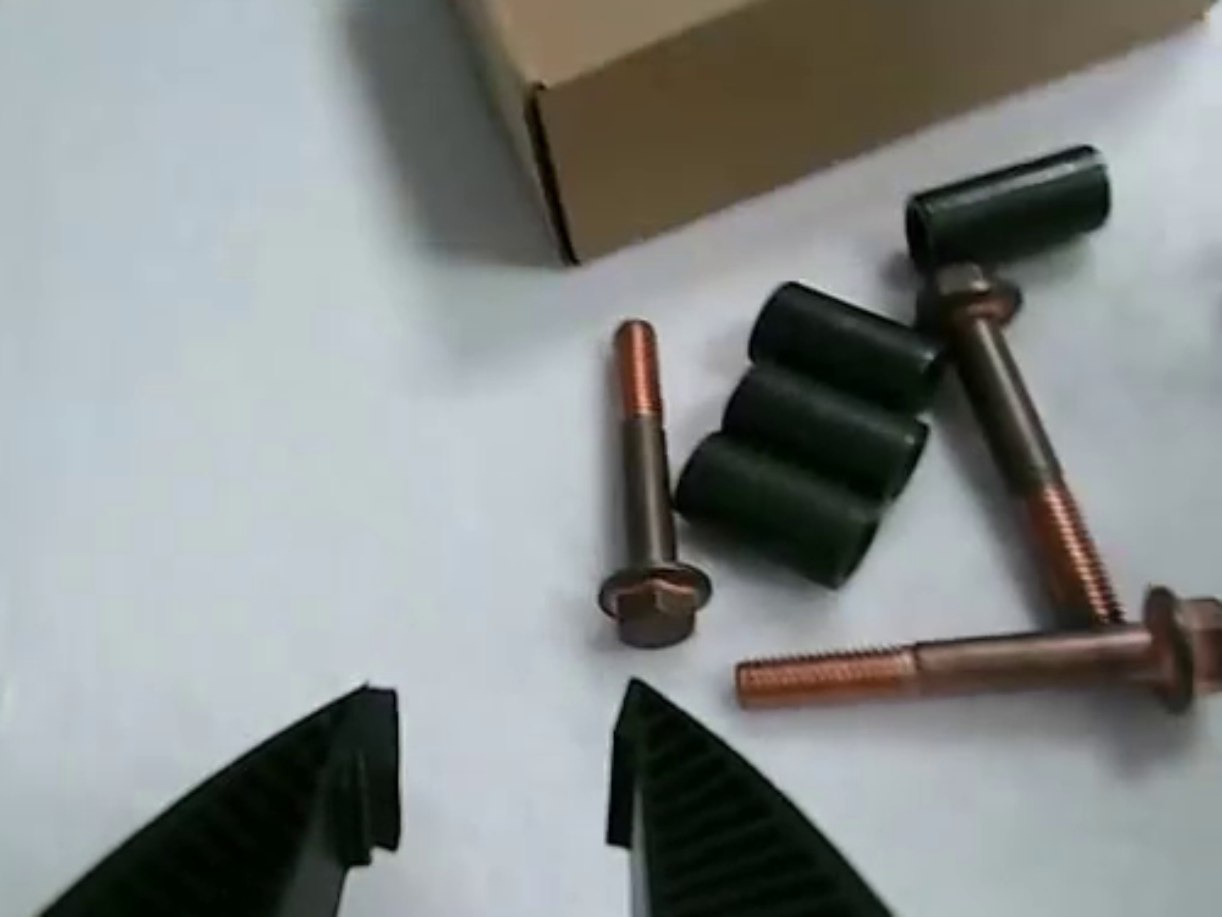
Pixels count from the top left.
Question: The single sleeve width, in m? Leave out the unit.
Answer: 0.019

